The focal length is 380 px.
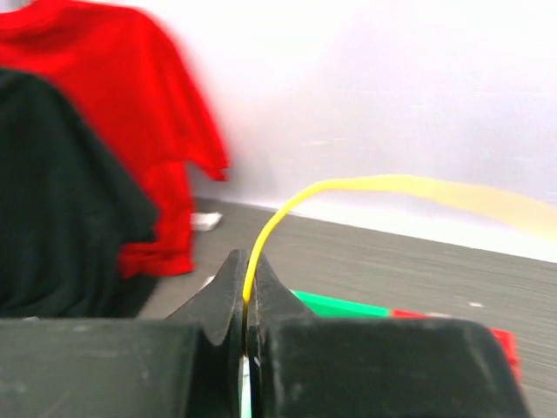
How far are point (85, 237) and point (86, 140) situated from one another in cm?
13.7

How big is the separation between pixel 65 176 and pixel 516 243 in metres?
0.64

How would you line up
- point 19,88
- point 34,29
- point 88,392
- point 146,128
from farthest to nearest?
1. point 146,128
2. point 34,29
3. point 19,88
4. point 88,392

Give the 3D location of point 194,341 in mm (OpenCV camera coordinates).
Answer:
(-9, 14, 39)

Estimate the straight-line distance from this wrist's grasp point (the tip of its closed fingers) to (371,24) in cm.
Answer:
43.1

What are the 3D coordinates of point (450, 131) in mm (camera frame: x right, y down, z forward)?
(231, -104, 525)

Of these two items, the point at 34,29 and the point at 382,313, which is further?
the point at 34,29

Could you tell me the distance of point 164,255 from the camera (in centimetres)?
66.2

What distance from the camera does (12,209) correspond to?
50.0 centimetres

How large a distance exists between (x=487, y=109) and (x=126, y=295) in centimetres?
59.5

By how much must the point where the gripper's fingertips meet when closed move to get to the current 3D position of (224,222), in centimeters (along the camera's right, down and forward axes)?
(-9.2, 0.7, 58.4)

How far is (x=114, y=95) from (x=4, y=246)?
288 mm

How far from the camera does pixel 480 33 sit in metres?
0.44

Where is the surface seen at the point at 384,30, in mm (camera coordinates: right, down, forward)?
(130, -221, 475)

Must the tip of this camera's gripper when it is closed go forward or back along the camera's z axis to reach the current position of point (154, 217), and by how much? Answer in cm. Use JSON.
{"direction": "forward", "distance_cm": 36.4}

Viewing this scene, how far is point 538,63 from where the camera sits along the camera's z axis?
0.44 m

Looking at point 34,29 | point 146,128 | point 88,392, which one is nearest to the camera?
point 88,392

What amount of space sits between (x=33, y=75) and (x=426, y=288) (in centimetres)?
56.4

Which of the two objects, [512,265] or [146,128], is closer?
[512,265]

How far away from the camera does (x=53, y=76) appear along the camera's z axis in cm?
55.1

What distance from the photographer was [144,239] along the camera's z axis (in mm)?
520

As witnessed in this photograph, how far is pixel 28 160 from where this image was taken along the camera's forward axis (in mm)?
453

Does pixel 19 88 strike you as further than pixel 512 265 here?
No

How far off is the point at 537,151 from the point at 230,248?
47.5 centimetres

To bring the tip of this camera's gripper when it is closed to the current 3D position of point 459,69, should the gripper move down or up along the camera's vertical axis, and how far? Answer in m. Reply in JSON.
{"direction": "up", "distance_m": 0.189}

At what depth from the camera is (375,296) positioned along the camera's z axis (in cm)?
55.4

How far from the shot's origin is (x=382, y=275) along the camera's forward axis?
0.58m
